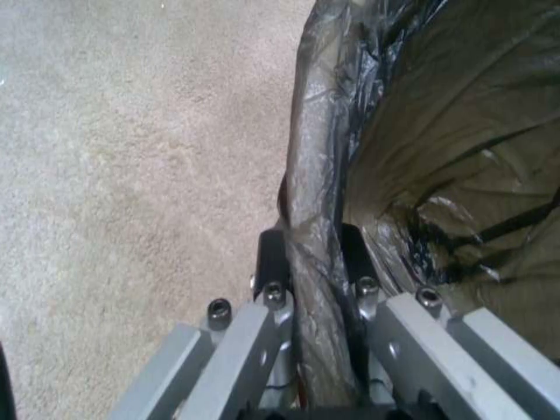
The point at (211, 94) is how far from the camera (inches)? 15 inches
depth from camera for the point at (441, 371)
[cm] 7 centimetres
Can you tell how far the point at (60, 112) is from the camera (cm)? 34 centimetres
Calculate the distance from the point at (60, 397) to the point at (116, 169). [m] 0.18 metres
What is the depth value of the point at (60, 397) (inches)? 10 inches
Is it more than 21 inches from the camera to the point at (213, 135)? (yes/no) no
